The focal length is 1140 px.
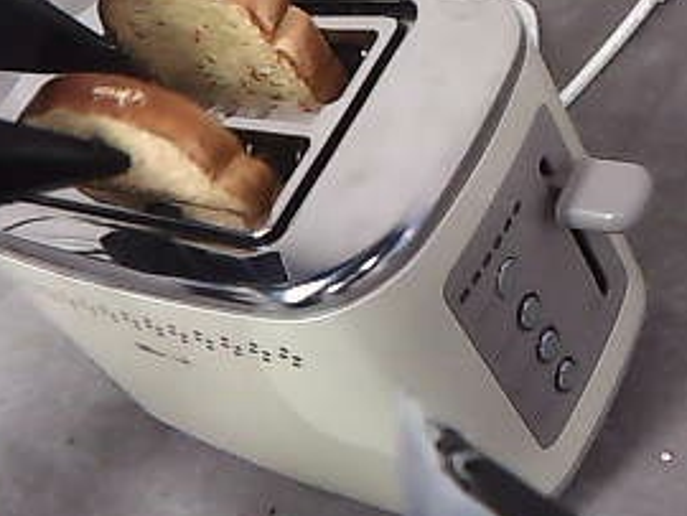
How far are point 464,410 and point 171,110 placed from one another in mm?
147

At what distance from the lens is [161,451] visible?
23.58 inches

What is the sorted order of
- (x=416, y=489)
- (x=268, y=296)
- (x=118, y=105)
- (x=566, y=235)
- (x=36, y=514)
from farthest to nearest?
(x=36, y=514)
(x=566, y=235)
(x=118, y=105)
(x=268, y=296)
(x=416, y=489)

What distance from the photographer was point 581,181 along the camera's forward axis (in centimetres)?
41.3

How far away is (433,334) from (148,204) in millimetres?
115

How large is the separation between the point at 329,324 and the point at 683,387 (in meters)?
0.192

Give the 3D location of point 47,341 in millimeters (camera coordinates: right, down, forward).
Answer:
(-182, 52, 692)

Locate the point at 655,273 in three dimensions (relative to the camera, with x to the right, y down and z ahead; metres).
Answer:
(0.137, 0.006, 0.535)

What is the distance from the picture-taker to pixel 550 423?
1.472 feet

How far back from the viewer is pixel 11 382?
2.240 feet

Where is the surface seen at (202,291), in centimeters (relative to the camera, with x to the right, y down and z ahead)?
(-4.8, 1.1, 38.7)

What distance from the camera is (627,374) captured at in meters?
0.510

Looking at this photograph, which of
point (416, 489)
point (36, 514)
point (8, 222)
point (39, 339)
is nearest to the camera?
point (416, 489)

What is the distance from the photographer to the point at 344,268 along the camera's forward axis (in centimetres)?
36.0

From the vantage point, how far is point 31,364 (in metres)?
0.685

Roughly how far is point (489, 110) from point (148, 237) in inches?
4.97

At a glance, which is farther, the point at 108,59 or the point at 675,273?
the point at 675,273

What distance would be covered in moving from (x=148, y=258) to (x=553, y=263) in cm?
14.5

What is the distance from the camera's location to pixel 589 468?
492 millimetres

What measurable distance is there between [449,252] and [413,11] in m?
0.102

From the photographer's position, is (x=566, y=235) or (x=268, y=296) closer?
(x=268, y=296)

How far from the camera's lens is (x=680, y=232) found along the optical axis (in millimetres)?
543

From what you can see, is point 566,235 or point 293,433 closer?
point 566,235
